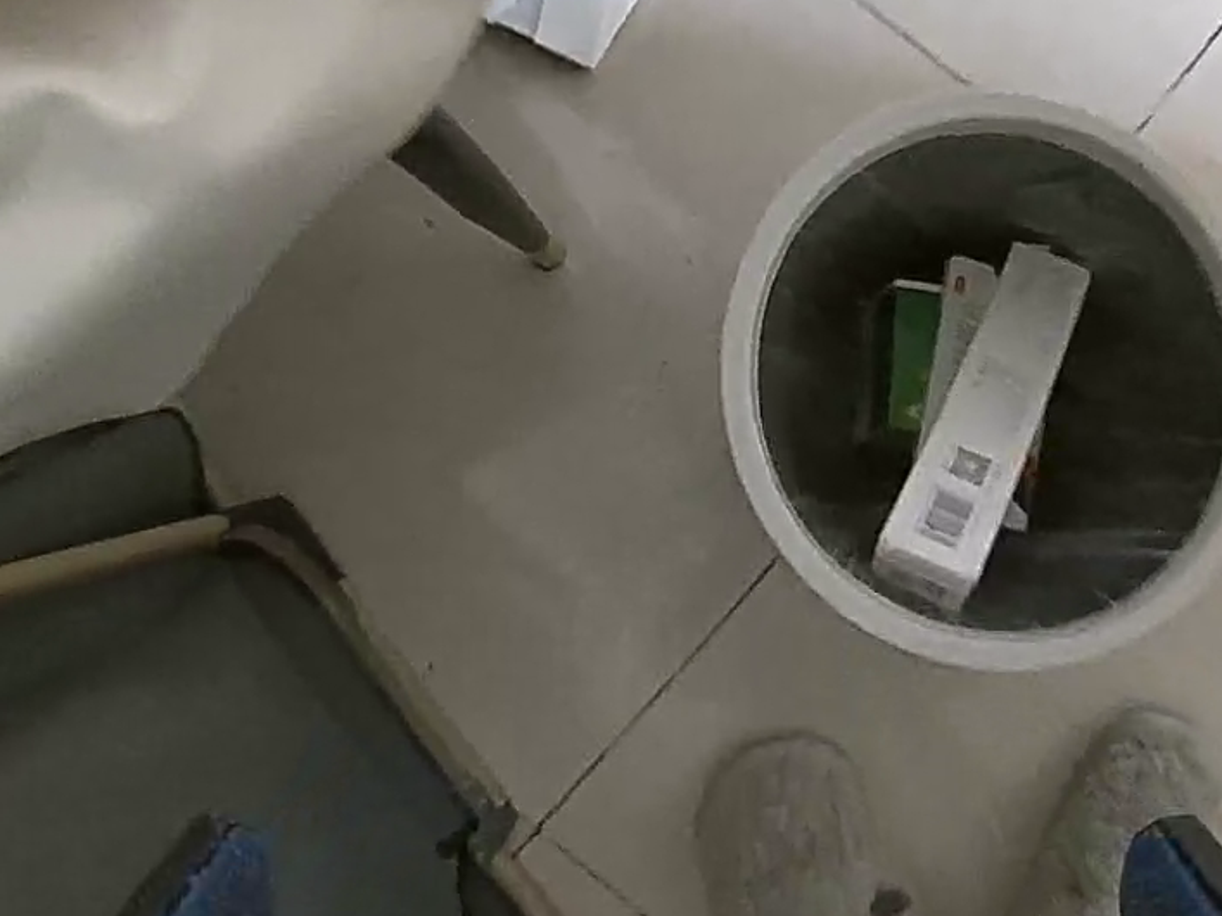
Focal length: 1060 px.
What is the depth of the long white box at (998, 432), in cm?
50.1
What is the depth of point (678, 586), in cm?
70.4
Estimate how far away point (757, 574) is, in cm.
70.0
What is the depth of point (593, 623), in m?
0.709
